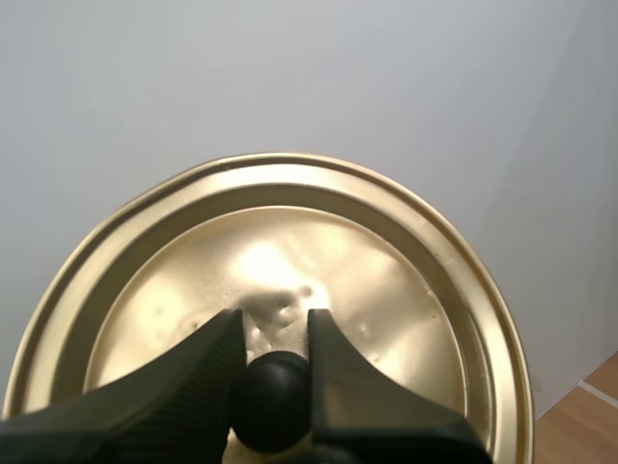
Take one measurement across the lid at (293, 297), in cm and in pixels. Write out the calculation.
Physical size ≈ 15.6 cm
Edge pixels: (57, 276), (510, 318)
Apparent size = √((510 - 57)² + (318 - 276)²) = 455 px
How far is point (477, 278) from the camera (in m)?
0.135
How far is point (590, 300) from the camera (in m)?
0.596
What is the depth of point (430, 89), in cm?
40.9
